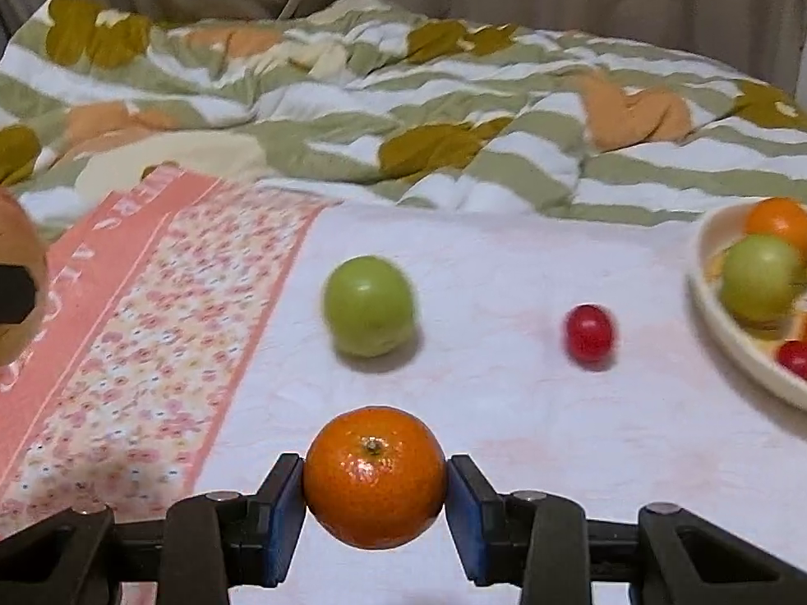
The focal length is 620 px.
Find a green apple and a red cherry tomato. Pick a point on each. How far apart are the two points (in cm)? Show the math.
Green apple: at (369, 305), depth ≈ 32.0 cm
Red cherry tomato: at (588, 332), depth ≈ 32.1 cm
Difference across the image ≈ 12.0 cm
Depth difference = 32.1 − 32.0 = 0.1 cm
Straight-line distance = √(difference across the image² + depth difference²) = √(12.0² + 0.1²) = 12.0 cm
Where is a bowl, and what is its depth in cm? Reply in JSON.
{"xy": [748, 350], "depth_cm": 28.5}
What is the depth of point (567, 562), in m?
0.08
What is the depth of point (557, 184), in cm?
75.5
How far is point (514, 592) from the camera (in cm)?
24.2
